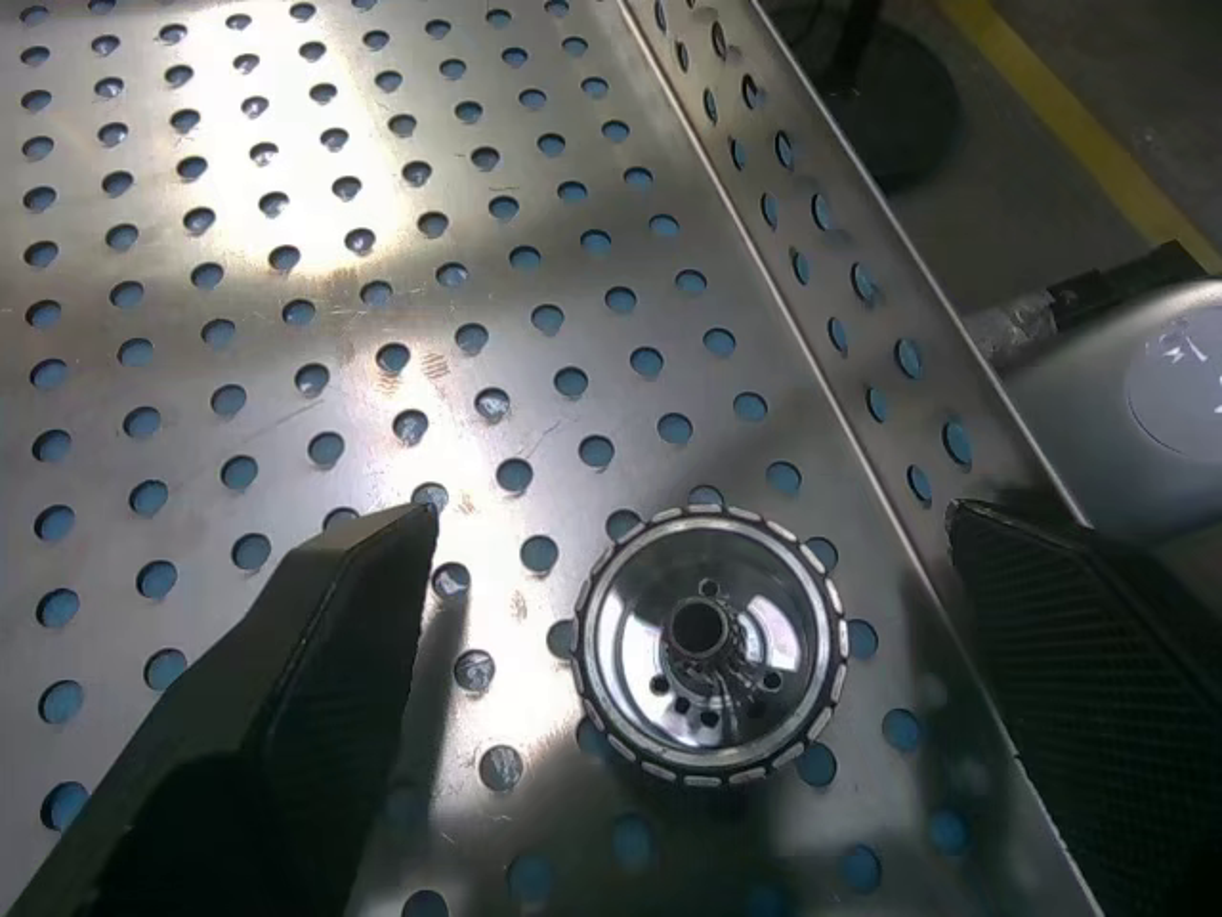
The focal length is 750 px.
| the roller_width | 35 millimeters |
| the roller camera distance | 94 millimeters |
